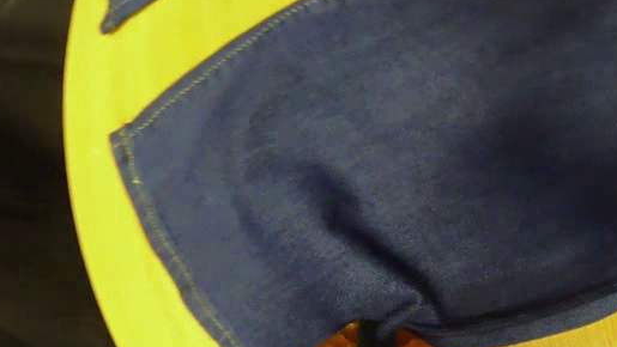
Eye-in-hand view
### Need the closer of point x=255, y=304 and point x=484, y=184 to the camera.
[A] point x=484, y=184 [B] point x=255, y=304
A

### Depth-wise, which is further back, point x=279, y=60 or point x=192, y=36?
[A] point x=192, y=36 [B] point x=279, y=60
A

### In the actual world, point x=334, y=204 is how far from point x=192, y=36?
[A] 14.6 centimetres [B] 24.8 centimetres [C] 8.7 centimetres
A

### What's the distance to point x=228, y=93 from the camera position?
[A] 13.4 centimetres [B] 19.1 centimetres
B

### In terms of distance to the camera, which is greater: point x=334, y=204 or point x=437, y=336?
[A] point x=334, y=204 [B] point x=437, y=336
A

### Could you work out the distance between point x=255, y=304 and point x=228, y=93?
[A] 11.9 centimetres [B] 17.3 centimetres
A

